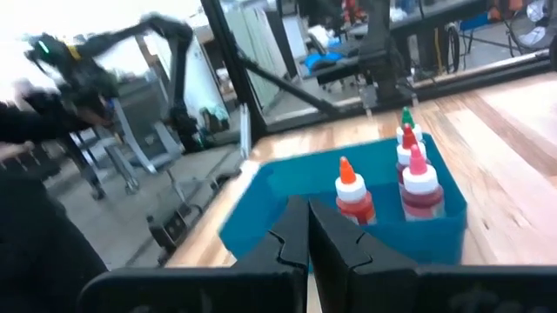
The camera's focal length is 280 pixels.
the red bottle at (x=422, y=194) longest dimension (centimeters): 6.1
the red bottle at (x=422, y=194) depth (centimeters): 24.5
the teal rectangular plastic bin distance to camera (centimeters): 45.7
